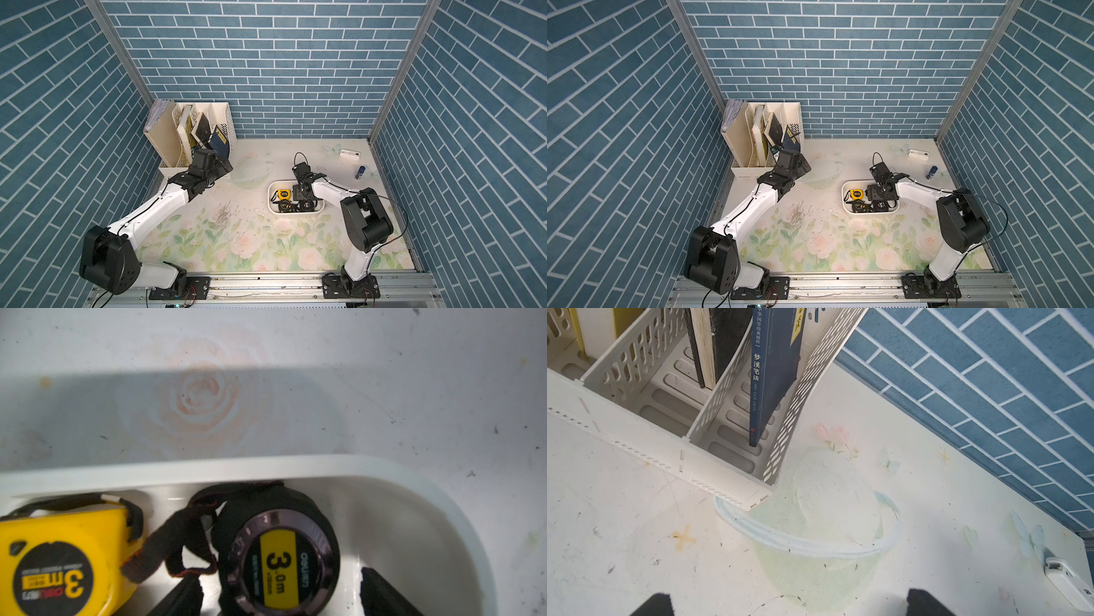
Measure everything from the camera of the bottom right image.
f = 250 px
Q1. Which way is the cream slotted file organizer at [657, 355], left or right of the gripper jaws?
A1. Left.

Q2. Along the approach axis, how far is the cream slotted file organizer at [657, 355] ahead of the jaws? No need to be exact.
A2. 0.23 meters.

